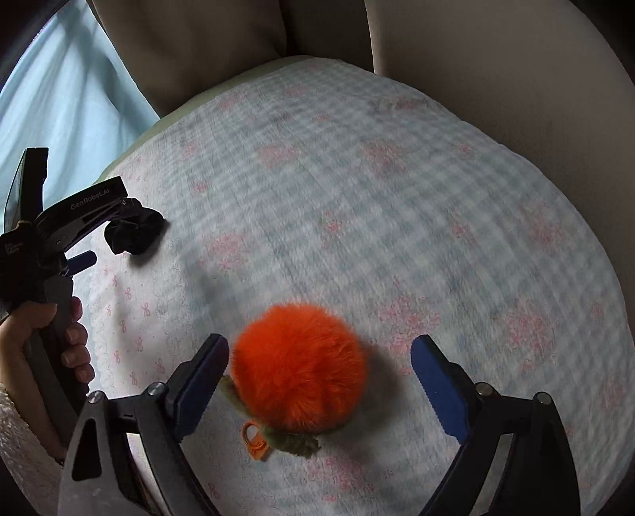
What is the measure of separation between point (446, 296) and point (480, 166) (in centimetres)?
14.2

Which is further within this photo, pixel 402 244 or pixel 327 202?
pixel 327 202

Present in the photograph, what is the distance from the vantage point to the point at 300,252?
0.191 m

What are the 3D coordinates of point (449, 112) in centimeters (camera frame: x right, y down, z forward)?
(16.5, -19.9, 22.3)

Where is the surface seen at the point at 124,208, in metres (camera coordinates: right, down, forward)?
(-0.221, -0.072, 0.207)

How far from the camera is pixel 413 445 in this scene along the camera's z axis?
0.122 metres

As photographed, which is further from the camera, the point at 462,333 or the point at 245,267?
the point at 245,267

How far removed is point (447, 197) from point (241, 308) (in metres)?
0.195

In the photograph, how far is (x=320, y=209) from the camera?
0.202 m

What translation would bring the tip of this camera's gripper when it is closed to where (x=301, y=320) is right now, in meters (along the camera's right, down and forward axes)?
(-0.009, -0.013, -0.010)

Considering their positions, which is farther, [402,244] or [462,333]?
[402,244]

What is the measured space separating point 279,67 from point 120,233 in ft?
1.428

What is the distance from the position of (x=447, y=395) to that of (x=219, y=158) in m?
0.317

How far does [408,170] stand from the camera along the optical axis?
0.199 meters

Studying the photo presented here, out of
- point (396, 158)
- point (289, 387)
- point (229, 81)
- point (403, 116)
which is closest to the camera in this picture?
point (289, 387)

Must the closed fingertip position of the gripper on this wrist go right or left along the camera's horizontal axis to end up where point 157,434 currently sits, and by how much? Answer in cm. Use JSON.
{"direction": "left", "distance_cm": 4.7}

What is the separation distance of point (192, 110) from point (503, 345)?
57.3 cm

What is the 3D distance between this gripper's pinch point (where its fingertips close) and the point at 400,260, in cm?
8.5

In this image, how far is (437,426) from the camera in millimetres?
123

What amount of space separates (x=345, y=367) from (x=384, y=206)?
0.438 feet

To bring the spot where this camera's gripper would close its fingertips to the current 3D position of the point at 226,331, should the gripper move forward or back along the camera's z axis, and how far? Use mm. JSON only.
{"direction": "forward", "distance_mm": 52}

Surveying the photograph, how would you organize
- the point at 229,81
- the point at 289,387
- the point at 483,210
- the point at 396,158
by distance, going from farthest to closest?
the point at 229,81 → the point at 396,158 → the point at 483,210 → the point at 289,387

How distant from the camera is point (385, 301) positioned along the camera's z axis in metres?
0.163

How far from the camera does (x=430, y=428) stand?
0.124m

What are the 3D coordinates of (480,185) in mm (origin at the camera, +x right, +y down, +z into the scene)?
(149, -79, 176)

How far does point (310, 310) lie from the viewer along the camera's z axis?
12.5cm

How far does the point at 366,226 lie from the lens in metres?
0.187
